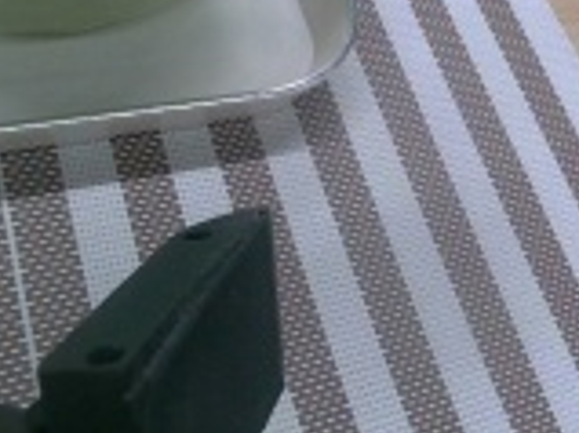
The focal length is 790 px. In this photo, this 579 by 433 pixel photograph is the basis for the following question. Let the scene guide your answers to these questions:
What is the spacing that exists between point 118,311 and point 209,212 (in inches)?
4.47

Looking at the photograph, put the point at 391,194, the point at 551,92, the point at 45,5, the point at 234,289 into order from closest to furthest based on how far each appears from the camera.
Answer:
the point at 234,289
the point at 45,5
the point at 391,194
the point at 551,92

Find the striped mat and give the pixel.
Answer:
(467, 318)

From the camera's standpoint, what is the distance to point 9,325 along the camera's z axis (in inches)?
6.91

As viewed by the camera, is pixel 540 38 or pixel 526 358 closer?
pixel 526 358

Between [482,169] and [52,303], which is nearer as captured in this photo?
[52,303]

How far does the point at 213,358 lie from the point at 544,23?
195 mm

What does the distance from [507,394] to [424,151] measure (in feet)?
0.23

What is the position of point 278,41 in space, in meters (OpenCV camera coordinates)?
(-0.002, -0.047, 0.217)

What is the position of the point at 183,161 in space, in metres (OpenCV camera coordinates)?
(-0.024, -0.013, 0.199)

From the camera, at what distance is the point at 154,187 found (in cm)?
19.5

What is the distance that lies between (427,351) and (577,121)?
0.292 feet

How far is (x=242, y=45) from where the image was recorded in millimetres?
215

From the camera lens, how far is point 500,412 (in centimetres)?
17.7

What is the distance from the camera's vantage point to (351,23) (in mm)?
201

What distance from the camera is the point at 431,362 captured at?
0.18 metres

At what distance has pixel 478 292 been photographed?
0.19 meters

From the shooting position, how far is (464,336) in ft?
0.61
